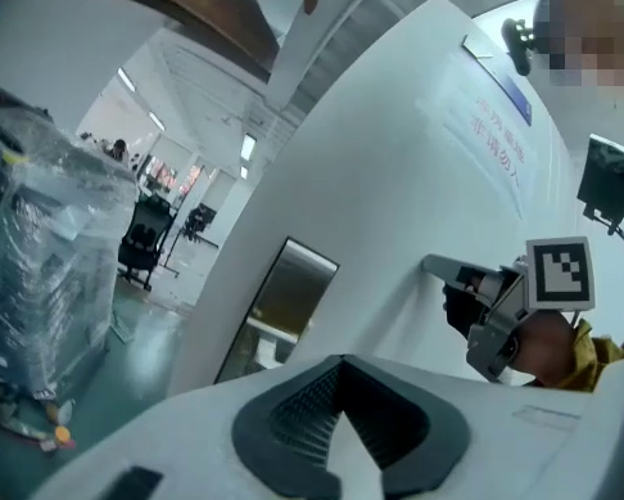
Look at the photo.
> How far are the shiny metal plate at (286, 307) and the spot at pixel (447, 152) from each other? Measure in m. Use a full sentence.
The straight-line distance between the shiny metal plate at (286, 307) and the spot at pixel (447, 152) is 0.327 m.
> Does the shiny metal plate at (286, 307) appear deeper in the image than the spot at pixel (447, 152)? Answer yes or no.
No.
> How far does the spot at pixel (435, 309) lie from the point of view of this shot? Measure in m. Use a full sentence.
From the lens, the spot at pixel (435, 309) is about 0.251 m away.
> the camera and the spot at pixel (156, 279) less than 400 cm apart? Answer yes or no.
Yes.
